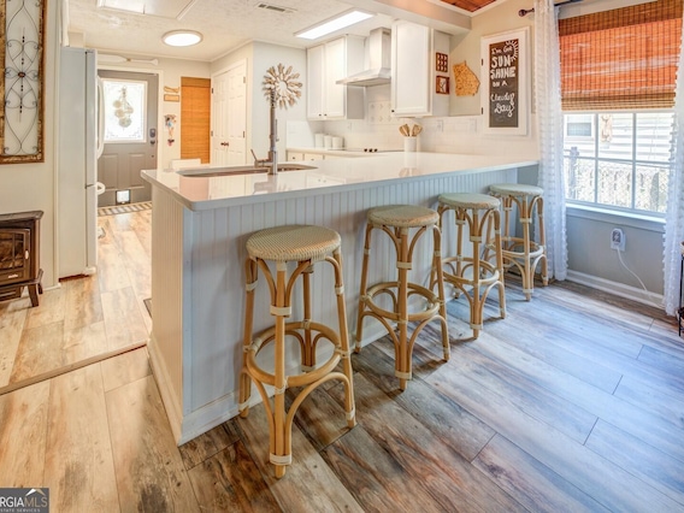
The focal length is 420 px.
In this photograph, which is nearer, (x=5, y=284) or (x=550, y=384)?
(x=550, y=384)

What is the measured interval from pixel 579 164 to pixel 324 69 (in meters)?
3.29

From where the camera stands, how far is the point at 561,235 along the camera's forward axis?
3149 mm

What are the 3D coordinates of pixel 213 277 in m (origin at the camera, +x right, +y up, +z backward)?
(-0.48, -0.08, -1.57)

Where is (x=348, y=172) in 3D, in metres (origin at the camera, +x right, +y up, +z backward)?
(0.04, 0.44, -2.17)

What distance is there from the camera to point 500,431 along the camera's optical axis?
158 centimetres

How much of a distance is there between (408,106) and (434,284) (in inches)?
87.4

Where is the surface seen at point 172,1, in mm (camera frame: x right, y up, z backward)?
(-1503, 2270, -3769)

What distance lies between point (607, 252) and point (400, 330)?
209 cm

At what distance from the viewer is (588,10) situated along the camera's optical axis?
2846mm

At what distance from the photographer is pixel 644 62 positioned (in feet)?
8.54

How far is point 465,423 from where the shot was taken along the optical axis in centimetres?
163

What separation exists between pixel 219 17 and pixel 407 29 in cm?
189

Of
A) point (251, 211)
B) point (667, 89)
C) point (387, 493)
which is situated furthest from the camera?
point (667, 89)

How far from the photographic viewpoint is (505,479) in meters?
1.36

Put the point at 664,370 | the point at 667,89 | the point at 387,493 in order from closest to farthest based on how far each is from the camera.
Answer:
the point at 387,493, the point at 664,370, the point at 667,89

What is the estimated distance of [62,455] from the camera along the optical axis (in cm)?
148

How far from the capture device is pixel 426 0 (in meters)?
3.33

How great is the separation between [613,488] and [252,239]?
4.81ft

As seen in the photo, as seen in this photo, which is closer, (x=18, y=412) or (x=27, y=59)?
(x=18, y=412)

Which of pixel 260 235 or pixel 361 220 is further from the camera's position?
pixel 361 220

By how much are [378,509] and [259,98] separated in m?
5.04

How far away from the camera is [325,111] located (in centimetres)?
522
